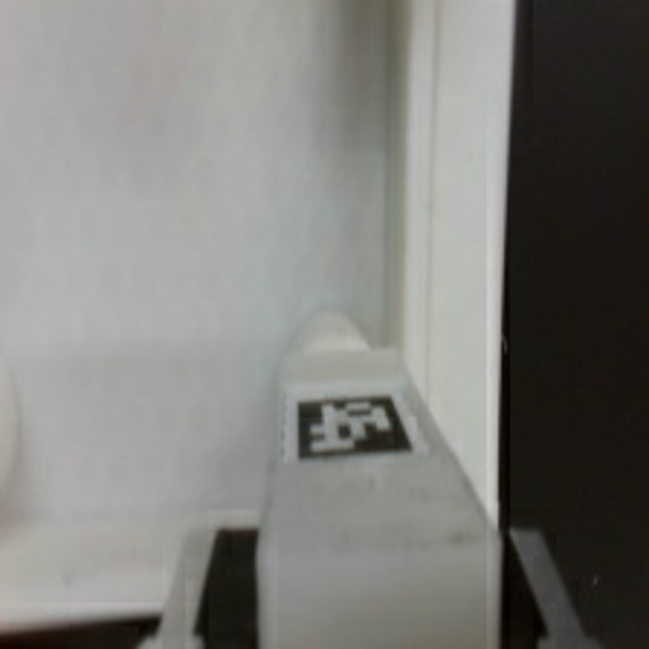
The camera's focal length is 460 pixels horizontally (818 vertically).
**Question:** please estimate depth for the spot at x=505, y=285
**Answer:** 0.156 m

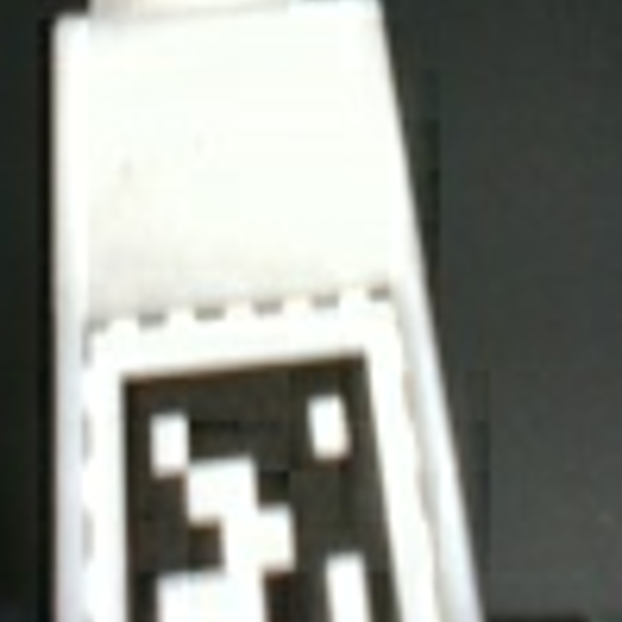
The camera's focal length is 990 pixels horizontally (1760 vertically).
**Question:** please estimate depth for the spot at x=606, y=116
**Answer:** 0.195 m

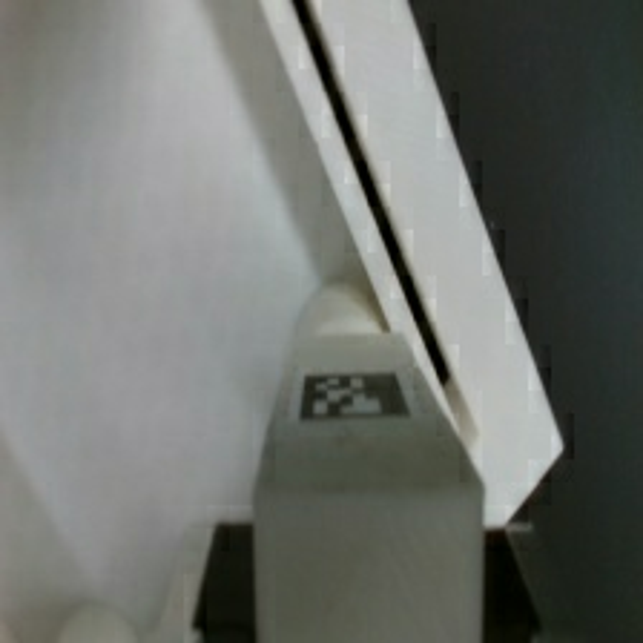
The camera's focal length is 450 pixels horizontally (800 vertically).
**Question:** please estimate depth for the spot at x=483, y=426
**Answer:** 0.141 m

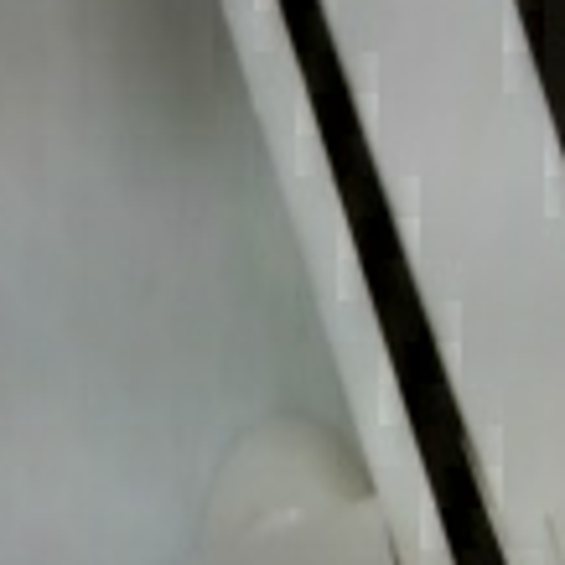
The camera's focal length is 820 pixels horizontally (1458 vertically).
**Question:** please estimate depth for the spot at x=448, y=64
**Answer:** 0.108 m

